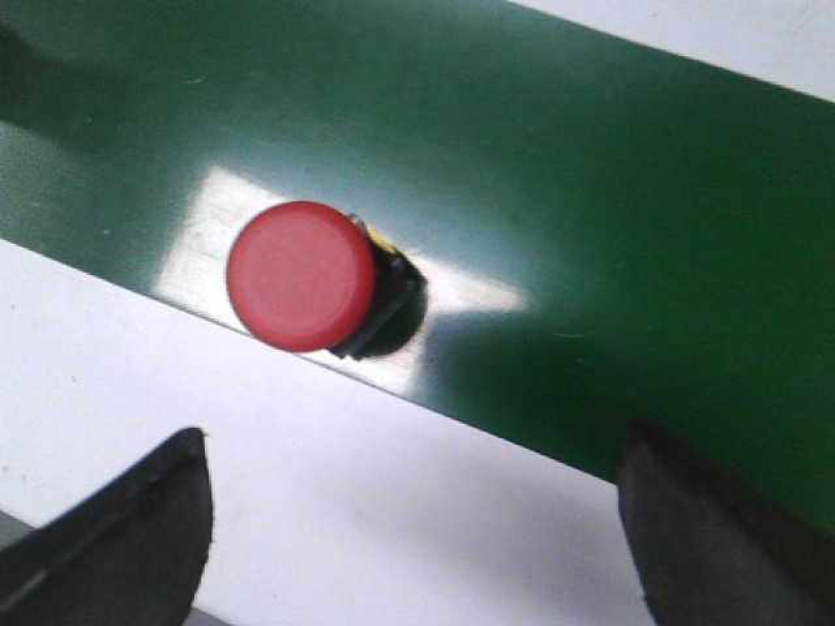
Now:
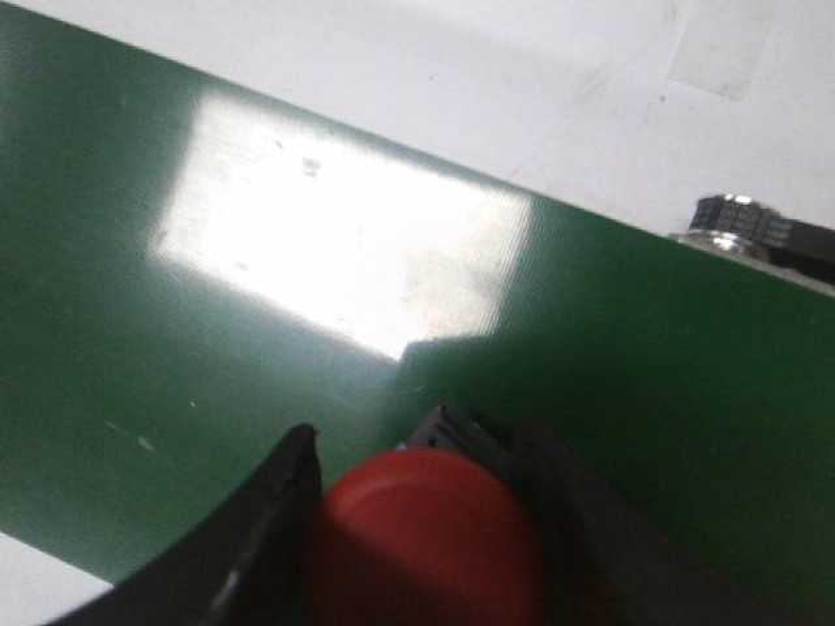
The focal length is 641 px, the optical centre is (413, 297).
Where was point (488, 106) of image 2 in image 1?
[710, 38]
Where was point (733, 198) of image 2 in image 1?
out of view
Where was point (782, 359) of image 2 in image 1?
out of view
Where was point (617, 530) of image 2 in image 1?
on the gripper
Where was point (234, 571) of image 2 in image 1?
on the gripper
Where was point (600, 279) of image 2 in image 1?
out of view
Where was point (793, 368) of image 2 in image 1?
out of view
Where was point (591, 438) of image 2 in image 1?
out of view
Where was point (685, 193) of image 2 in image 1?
out of view
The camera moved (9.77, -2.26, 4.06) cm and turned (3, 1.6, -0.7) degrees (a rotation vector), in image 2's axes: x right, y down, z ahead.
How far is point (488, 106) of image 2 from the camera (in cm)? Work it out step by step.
Match in image 1: (710, 38)
Lens distortion: small
With the camera's turn undone = (710, 38) rotated by (-3, -1.6, 0.7) degrees = (686, 83)
Parallax in x = 686 - 488 = 198 px
Pixels from centre = 686 - 413 = 273 px
Depth = (focal length × move right - pixels from centre × move ahead) / parallax = (641 × 9.77 - 273 × 4.06) / 198 = (6262.57 - 1108.38) / 198 = 5154.19 / 198 = 26.0 cm
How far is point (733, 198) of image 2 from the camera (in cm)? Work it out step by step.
Match in image 1: out of view, so can't triangulate
Depth by eye ≈ 20.7 cm
